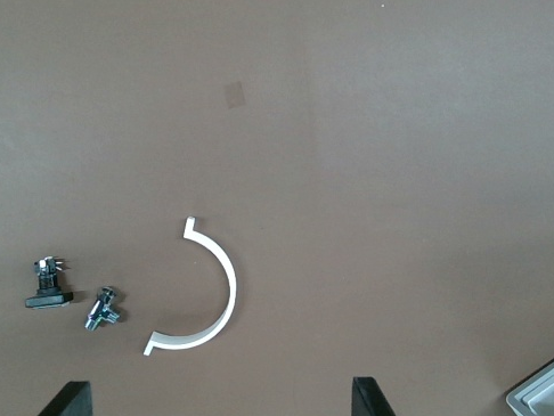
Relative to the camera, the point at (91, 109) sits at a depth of 0.55 metres.
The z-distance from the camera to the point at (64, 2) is 0.53 metres.
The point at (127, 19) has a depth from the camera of 0.54 metres.
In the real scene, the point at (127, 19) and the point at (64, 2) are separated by 0.08 metres, point to point.
